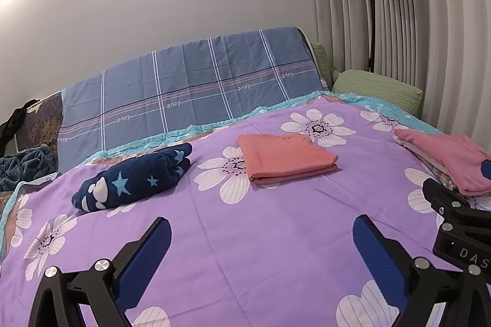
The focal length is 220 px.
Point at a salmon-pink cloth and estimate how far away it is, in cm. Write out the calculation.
Location: (273, 159)
Edges: (244, 159), (337, 156)
Size in pixels = sqrt((337 - 244)^2 + (159 - 156)^2) = 93 px
True size: about 20.2 cm
Distance from the camera = focal length * true size / size in pixels = 220 * 20.2 / 93 = 47.8 cm
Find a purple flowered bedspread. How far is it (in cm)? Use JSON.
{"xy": [263, 292], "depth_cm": 24.3}
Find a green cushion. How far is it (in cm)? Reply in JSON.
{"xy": [405, 96], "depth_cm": 81.1}
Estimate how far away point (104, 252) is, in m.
0.30
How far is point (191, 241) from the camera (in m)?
0.33
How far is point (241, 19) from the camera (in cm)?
120.2
